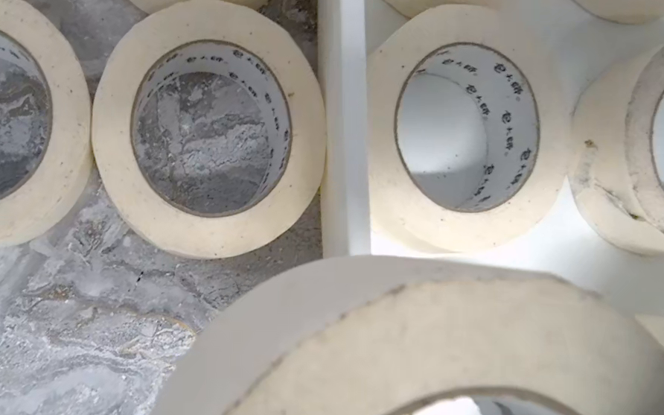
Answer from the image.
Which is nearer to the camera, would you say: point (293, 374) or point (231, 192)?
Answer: point (293, 374)
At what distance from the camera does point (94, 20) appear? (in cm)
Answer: 25.9 centimetres
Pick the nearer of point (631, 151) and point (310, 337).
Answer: point (310, 337)
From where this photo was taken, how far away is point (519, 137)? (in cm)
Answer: 31.2 centimetres
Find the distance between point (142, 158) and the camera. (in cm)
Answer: 26.0 centimetres
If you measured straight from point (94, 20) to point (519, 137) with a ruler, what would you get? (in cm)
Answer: 23.7 centimetres
